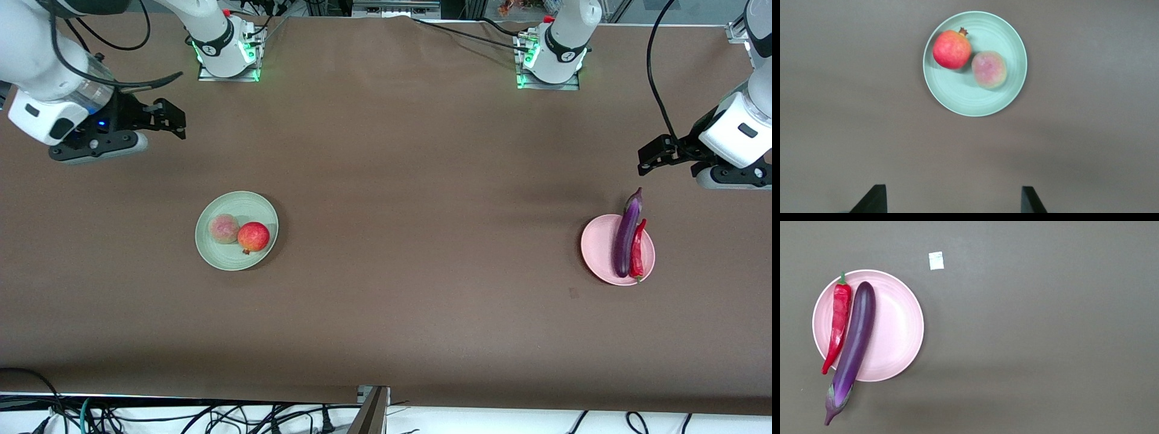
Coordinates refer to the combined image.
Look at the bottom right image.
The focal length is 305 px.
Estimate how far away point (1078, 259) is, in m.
0.53
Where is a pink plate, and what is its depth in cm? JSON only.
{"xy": [890, 327], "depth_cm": 55.1}
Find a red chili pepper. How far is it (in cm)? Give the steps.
Position in the image: (837, 323)
Edge pixels: (832, 362), (844, 281)
Apparent span = sqrt((844 - 832)^2 + (362 - 281)^2) = 82 px
Actual span: about 14.1 cm
Depth = focal length * actual span / apparent span = 305 * 14.1 / 82 = 52.4 cm
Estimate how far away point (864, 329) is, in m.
0.50
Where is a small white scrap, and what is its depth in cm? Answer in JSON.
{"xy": [936, 261], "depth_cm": 54.0}
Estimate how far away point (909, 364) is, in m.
0.54
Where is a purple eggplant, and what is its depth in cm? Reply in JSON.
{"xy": [853, 349], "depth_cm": 50.1}
